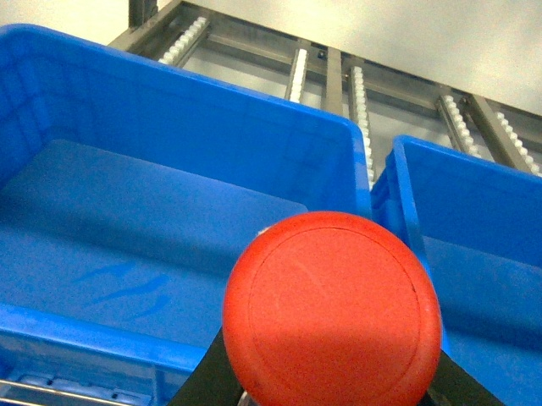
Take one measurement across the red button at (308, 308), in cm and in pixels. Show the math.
Real span ≈ 4.0 cm
Edge pixels: (223, 308), (439, 308)
Apparent span = 439 - 223 = 216 px
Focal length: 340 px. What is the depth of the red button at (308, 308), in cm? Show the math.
Distance = focal length × real span / apparent span = 340 × 4.0 / 216 = 6.3 cm
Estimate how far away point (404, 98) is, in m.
1.01
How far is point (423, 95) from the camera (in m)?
1.02
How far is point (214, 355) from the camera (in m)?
0.06
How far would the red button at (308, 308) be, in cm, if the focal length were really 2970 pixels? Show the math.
Distance = focal length × real span / apparent span = 2970 × 4.0 / 216 = 55.0 cm
